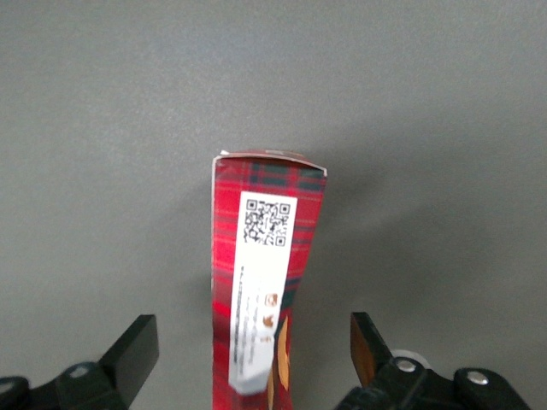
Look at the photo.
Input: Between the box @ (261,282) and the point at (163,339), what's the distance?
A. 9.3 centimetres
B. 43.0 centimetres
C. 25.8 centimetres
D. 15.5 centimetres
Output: D
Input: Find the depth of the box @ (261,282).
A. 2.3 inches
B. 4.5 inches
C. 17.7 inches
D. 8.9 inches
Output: B
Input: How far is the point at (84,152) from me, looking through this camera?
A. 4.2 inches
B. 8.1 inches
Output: B
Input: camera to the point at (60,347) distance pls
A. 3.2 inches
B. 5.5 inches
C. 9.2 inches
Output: C
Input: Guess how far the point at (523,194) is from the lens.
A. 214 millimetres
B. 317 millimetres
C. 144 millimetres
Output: A
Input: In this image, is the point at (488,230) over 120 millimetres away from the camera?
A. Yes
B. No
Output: A
